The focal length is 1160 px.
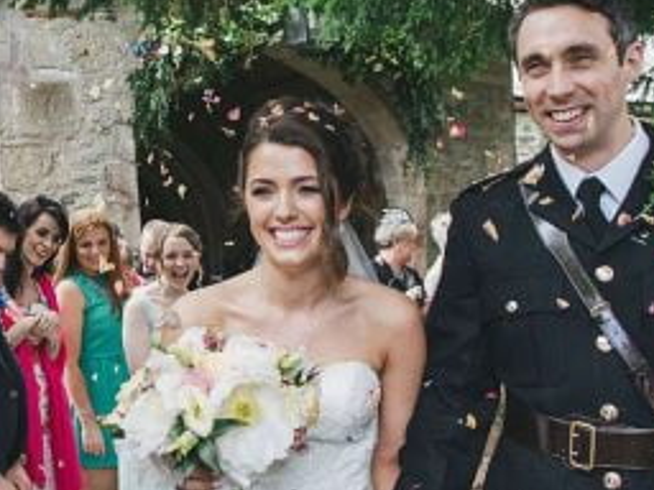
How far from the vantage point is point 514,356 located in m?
2.72

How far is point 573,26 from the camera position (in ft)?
8.78

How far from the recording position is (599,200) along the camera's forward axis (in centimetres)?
270

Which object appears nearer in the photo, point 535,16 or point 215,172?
point 535,16

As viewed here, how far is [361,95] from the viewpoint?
14.9 metres

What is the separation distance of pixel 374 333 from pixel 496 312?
2.43ft

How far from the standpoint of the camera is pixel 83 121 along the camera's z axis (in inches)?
495

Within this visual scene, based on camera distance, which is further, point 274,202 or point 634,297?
point 274,202

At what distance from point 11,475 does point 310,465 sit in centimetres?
175

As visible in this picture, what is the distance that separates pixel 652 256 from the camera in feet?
8.49

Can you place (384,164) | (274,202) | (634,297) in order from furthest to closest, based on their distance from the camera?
(384,164)
(274,202)
(634,297)

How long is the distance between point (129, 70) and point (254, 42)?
1448 mm

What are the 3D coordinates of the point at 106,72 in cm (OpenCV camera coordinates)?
(-242, -188, 1275)

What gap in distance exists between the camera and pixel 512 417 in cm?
279

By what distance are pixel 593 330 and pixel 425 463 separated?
0.57 metres

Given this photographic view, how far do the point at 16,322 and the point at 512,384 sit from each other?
354 cm

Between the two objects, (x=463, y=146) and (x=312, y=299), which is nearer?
(x=312, y=299)

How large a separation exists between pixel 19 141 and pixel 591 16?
33.6 ft

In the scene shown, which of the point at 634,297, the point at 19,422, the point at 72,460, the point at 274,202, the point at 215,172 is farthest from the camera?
the point at 215,172

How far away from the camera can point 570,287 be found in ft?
8.64

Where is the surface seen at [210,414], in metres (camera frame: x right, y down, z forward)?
(-0.29, 0.43, 2.89)

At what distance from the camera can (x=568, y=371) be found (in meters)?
2.61

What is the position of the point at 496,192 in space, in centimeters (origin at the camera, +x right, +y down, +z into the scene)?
(42, -13, 287)
